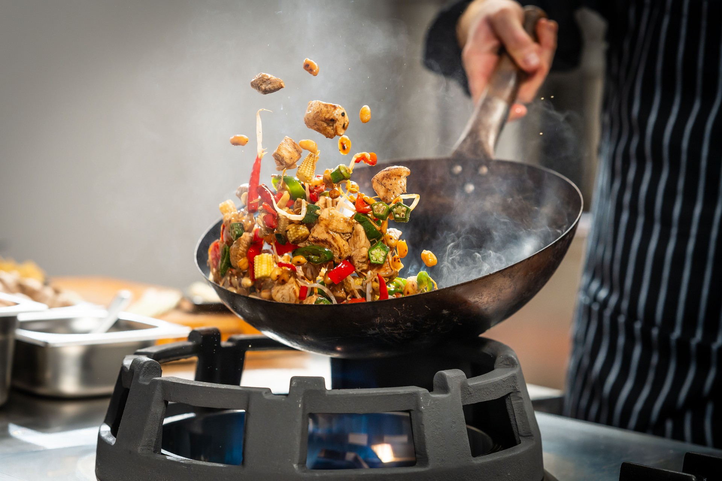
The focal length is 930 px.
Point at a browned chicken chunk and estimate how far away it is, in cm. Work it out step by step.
Location: (326, 118)
Opposite edges: (306, 110), (347, 127)
Size in pixels = √((347 - 306)² + (127 - 110)²) = 44 px
Actual size ≈ 3.5 cm
Distance = focal length · actual size / size in pixels = 930 · 3.5 / 44 = 74.0 cm
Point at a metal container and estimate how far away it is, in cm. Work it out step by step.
Location: (79, 350)
Opposite edges: (15, 364), (188, 328)
Size in pixels = √((188 - 15)² + (364 - 328)²) = 177 px
Actual size ≈ 18.7 cm
Distance = focal length · actual size / size in pixels = 930 · 18.7 / 177 = 98.3 cm
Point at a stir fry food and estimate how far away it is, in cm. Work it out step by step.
Location: (316, 228)
Opposite edges: (221, 230), (409, 219)
Size in pixels = √((409 - 221)² + (230 - 219)²) = 188 px
Actual size ≈ 15.2 cm
Distance = focal length · actual size / size in pixels = 930 · 15.2 / 188 = 75.2 cm
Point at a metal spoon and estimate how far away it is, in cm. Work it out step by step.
Location: (113, 311)
Opposite edges: (97, 333), (129, 291)
Size in pixels = √((129 - 97)² + (333 - 291)²) = 53 px
Actual size ≈ 6.1 cm
Distance = focal length · actual size / size in pixels = 930 · 6.1 / 53 = 107.0 cm
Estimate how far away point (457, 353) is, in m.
0.811
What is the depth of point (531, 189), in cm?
84.0
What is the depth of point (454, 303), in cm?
69.2
